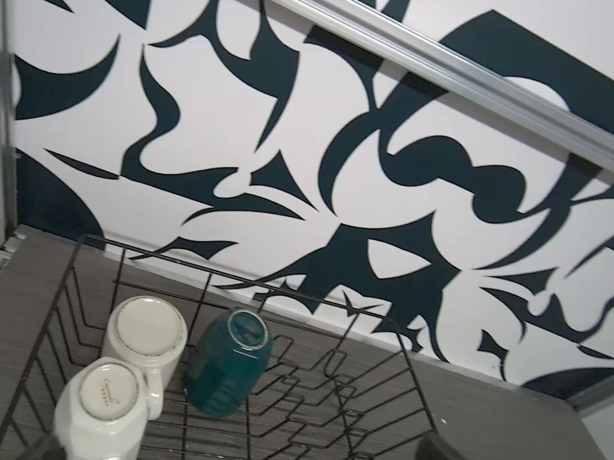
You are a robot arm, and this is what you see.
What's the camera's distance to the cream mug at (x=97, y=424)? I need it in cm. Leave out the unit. 23.4
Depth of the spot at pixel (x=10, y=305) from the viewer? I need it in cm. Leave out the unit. 38.2
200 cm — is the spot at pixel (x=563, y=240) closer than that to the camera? yes
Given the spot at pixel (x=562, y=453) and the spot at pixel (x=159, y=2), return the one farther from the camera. spot at pixel (x=562, y=453)
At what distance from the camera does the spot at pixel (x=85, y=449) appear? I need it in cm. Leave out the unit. 23.7
